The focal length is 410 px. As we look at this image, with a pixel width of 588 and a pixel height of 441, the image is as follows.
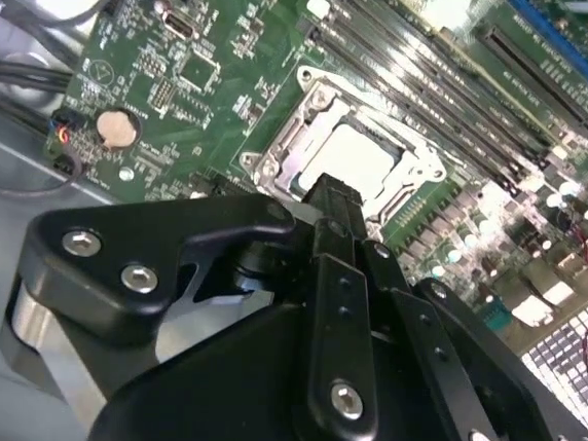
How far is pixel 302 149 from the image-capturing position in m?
0.221

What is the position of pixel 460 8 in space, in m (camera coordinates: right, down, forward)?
(0.080, -0.102, 0.193)

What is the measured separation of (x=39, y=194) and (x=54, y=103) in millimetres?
62

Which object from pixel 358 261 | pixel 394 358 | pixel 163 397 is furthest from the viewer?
pixel 358 261

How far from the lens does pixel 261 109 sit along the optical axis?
0.711ft

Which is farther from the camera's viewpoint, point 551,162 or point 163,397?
point 551,162

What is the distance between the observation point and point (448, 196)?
0.795 ft

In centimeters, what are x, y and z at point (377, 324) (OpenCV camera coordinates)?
(2.1, 2.7, 10.4)

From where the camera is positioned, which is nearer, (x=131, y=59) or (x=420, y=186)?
(x=131, y=59)

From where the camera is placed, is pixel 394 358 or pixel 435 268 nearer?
pixel 394 358

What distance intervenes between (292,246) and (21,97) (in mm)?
205

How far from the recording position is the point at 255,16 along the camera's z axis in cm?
19.5

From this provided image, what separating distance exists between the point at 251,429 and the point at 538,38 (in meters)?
0.226

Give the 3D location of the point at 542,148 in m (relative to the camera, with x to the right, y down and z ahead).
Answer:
(0.138, -0.040, 0.221)

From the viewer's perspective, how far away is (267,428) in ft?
0.203

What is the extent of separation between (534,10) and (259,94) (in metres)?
0.136

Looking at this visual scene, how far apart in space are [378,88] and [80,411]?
0.190m

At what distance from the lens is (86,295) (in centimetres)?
6.8

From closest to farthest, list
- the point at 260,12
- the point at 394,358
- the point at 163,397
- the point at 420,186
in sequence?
the point at 163,397 → the point at 394,358 → the point at 260,12 → the point at 420,186

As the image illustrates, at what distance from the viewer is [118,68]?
20.7cm

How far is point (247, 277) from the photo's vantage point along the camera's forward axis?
110 millimetres

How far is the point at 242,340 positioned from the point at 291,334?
0.037ft

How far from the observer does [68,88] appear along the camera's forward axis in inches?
8.36
